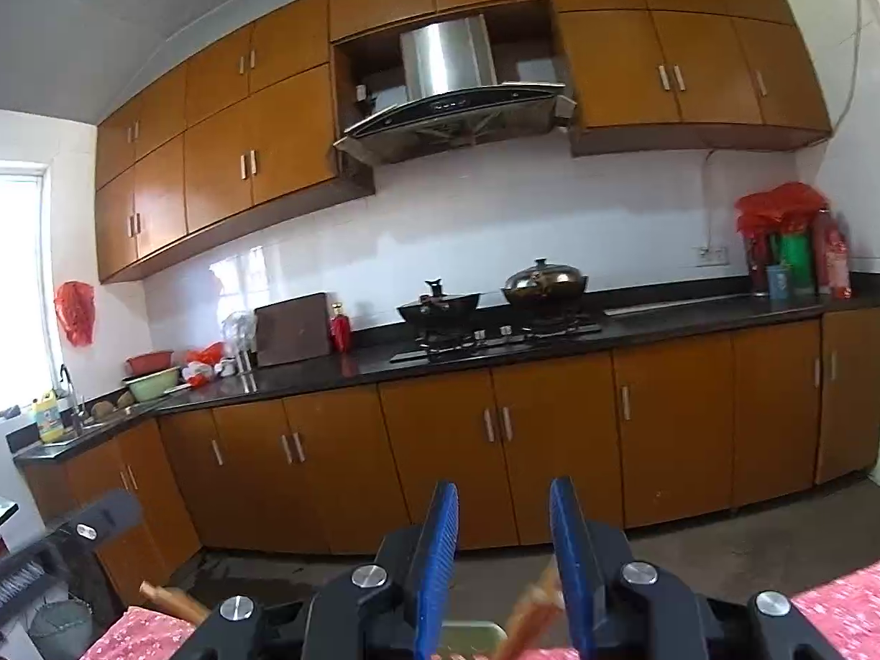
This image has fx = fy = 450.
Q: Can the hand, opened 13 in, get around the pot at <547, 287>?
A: Yes
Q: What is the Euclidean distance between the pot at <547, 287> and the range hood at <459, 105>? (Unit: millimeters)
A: 724 mm
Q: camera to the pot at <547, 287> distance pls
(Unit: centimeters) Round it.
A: 151 cm
